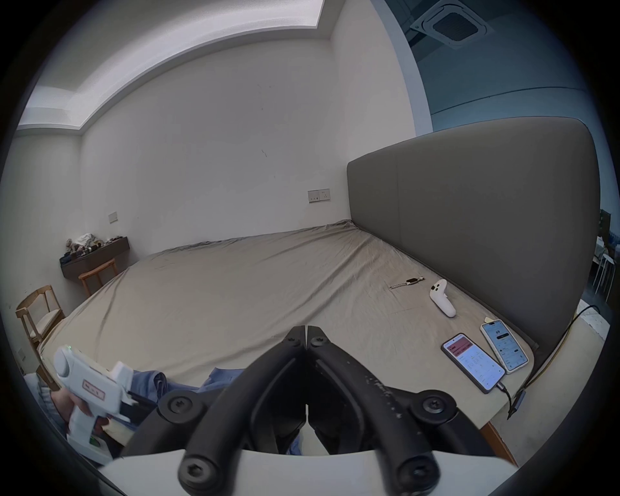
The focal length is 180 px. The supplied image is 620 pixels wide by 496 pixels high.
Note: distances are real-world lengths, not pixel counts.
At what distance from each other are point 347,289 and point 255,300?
0.311 metres

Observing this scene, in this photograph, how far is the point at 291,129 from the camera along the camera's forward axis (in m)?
1.258

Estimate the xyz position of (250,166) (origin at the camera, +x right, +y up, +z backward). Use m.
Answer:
(-0.476, 0.646, -1.310)

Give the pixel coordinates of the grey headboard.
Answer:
[487, 218]

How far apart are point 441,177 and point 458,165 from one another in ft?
0.271

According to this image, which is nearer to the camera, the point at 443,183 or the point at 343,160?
the point at 443,183

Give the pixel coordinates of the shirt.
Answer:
(149, 384)

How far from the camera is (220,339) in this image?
1.346 feet

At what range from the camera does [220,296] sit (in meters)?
0.621

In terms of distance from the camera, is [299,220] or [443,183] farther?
[299,220]

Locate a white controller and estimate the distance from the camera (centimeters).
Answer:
(442, 298), 41.4 centimeters

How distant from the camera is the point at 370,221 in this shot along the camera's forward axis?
3.609 ft

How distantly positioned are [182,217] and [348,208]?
1457 millimetres

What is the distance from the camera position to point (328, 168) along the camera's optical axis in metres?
1.387

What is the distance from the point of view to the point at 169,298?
24.11 inches

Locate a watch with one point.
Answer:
[407,283]

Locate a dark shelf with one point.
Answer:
(93, 257)

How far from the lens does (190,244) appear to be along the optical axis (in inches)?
55.86

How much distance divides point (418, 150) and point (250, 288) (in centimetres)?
81.3

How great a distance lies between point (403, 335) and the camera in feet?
1.180

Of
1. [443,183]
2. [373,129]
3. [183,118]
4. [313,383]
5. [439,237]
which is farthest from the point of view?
[183,118]

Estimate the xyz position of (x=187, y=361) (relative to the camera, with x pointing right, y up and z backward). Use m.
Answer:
(-0.302, -0.278, -0.328)
